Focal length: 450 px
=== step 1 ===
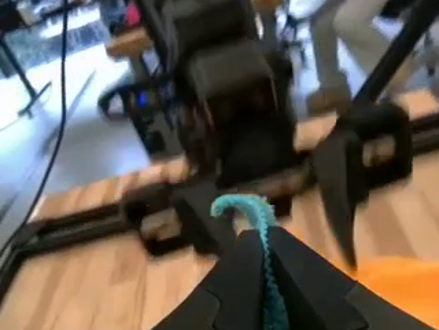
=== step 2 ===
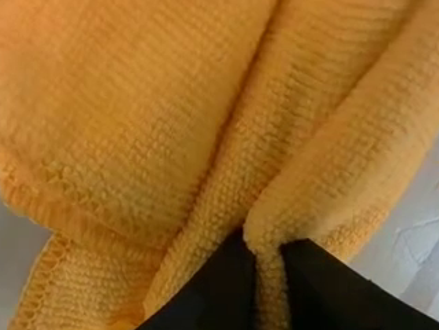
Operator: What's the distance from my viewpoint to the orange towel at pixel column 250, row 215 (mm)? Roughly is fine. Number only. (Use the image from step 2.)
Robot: 91
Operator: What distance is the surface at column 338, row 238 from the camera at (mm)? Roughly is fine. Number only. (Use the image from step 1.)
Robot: 228
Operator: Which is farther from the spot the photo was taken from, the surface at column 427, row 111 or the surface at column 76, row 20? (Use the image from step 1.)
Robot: surface at column 76, row 20
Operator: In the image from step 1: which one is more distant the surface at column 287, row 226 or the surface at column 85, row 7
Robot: surface at column 85, row 7
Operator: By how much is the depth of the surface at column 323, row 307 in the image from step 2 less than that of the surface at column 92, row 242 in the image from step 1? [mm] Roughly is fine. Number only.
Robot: 657
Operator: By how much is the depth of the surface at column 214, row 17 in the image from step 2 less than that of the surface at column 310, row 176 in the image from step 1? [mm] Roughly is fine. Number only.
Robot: 195
